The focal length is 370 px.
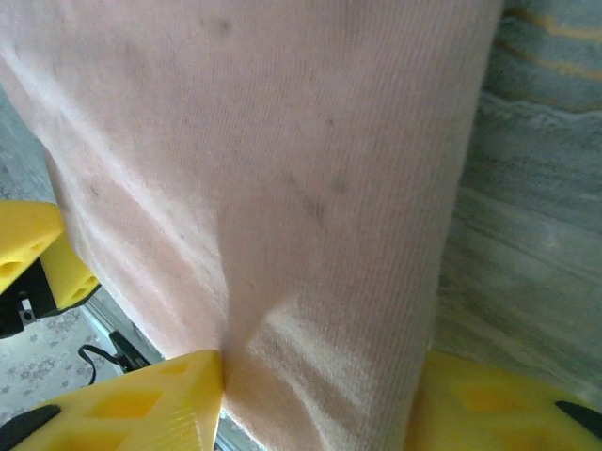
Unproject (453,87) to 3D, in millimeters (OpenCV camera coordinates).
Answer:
(20, -18, 47)

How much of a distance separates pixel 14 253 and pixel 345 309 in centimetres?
16.1

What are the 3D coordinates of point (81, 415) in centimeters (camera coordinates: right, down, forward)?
(-3.7, 3.2, 6.2)

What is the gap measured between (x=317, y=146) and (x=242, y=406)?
0.075m

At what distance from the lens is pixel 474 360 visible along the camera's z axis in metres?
0.079

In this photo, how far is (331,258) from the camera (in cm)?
6.3

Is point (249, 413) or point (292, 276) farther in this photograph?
point (249, 413)

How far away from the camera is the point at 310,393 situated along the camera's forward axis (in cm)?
7.7

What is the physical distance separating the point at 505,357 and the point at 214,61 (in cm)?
8.3

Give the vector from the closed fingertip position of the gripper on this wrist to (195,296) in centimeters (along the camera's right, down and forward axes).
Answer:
(-3.2, -1.5, 1.4)

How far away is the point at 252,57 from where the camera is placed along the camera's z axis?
0.066m

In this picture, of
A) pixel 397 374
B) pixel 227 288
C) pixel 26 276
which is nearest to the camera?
pixel 397 374

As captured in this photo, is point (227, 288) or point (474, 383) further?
point (227, 288)

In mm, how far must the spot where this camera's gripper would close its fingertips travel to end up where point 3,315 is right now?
208

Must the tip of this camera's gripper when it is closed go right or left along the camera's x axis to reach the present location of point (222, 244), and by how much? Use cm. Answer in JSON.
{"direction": "left", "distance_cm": 2.0}

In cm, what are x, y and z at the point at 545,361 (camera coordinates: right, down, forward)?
(4.5, 2.5, 6.7)

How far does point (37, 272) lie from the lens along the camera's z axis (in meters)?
0.225

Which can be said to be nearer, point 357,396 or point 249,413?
point 357,396

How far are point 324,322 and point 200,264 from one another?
4.6cm

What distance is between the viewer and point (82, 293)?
234 mm

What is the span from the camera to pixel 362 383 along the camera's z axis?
66 mm

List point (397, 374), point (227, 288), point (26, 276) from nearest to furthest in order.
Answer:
point (397, 374)
point (227, 288)
point (26, 276)

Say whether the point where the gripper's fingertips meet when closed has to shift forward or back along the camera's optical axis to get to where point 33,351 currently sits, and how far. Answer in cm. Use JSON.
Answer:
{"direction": "forward", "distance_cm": 49.7}

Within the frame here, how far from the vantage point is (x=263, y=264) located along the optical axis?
77 mm

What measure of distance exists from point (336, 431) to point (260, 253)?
0.040 m

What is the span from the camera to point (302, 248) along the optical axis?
0.068 m

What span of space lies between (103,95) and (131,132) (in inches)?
0.73
